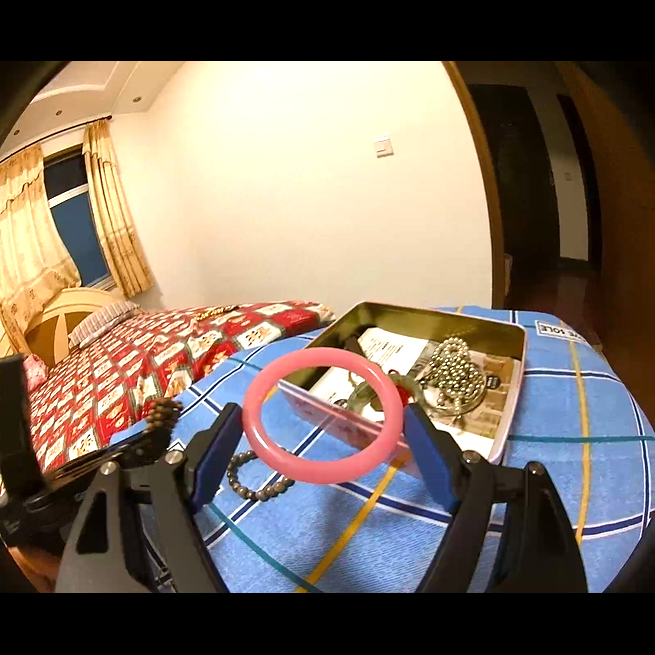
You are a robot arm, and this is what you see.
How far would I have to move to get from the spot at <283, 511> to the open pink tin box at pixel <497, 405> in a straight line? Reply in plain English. Approximately 19.3 centimetres.
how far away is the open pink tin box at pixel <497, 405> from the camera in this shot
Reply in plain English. 17.1 centimetres from the camera.
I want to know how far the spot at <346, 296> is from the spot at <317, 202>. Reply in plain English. Roughly 58.4 centimetres.
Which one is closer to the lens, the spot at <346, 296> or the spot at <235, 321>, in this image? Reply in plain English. Pretty sure it's the spot at <235, 321>.
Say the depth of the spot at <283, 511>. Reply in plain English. 15.3 centimetres from the camera.
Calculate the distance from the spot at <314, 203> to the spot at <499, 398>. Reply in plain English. Around 135.6 centimetres, point to point.
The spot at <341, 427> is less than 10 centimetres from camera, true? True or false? False.
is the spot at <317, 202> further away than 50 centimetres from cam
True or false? True.
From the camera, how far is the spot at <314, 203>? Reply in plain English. The depth is 124.6 centimetres.
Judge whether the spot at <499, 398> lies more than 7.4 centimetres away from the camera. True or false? True.
